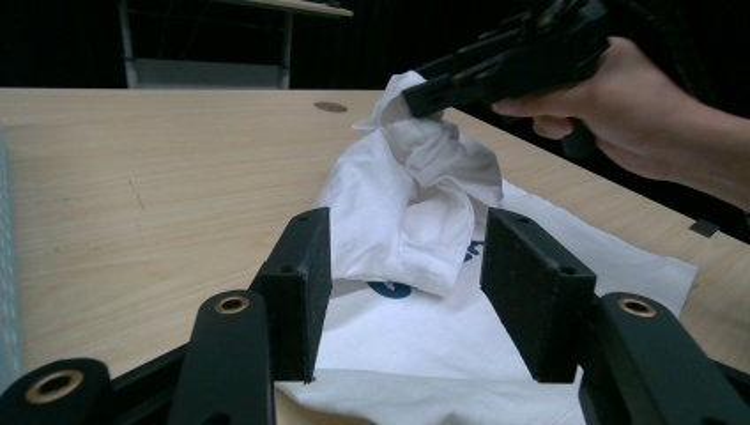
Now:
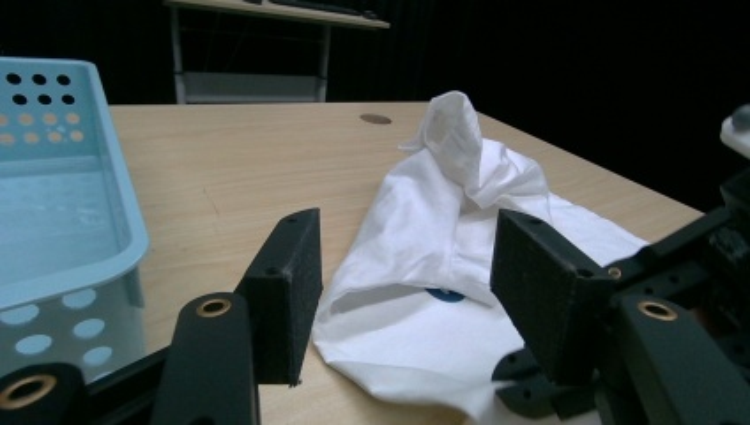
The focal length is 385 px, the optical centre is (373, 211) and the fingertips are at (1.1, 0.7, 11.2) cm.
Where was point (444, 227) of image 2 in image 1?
[393, 214]
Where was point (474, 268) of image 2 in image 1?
[424, 257]
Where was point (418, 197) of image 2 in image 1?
[367, 181]
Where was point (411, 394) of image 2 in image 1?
[342, 403]
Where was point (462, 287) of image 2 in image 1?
[411, 279]
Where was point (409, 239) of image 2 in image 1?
[354, 229]
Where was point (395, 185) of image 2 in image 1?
[342, 166]
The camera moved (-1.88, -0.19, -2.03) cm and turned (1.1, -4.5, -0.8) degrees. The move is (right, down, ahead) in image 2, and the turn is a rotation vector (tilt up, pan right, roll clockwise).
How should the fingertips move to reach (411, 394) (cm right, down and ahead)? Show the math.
Match in image 1: (342, 403)
Lens distortion: small
Without the rotation = (342, 403) rotated by (-1.1, 4.5, 0.8) degrees = (369, 411)
Disparity in x = 369 − 411 = -42 px
Pixels from centre = 369 − 373 = -4 px
Depth = (focal length × move right − pixels from centre × move ahead) / disparity = (385 × (-1.88) − (-4) × (-2.03)) / (-42) = (-723.8 − 8.12) / (-42) = -731.92 / (-42) = 17.4 cm
Right of the camera = (x − centre x) × depth / focal length = (411 − 373) × 17.4 / 385 = 1.7 cm
Down from the camera = (y − centre y) × depth / focal length = (394 − 211) × 17.4 / 385 = 8.3 cm
Offset = (right, down, depth) − fingertips = (1.7, 8.3, 17.4) − (1.1, 0.7, 11.2) = (0.6, 7.6, 6.2) cm
Is that point where the fingertips would close? no
